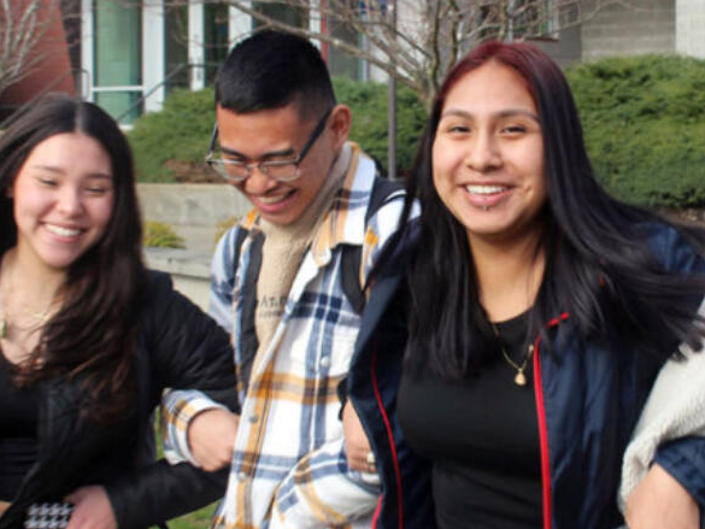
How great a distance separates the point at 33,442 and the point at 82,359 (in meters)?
0.22

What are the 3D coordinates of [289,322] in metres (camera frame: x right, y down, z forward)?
(-0.14, 0.13, 3.04)

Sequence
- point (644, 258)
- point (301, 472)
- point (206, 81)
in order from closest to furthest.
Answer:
point (644, 258)
point (301, 472)
point (206, 81)

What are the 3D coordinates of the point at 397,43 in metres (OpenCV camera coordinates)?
(0.27, -1.34, 8.08)

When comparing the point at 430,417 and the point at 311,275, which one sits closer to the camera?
the point at 430,417

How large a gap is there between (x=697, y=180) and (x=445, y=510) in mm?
12868

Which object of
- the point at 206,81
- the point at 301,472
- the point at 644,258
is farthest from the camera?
the point at 206,81

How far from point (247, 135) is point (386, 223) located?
1.22 feet

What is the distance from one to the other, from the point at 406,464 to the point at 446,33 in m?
6.43

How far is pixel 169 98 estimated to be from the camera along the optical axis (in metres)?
21.2

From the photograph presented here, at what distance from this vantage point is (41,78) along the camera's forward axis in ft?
104

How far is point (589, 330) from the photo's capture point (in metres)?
2.42

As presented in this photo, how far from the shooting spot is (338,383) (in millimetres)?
2998

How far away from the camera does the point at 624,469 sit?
233cm

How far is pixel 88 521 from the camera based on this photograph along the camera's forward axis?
2.94 metres

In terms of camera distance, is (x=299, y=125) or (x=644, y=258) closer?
(x=644, y=258)

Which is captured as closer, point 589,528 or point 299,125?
point 589,528

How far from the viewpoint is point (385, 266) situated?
2.78m

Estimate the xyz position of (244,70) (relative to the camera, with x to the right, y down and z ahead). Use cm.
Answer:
(-24, -44, 306)

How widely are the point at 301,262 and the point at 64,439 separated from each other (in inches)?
26.1

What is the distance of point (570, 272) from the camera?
98.1 inches

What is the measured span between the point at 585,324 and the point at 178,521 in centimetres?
444

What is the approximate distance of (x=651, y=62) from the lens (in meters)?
16.6
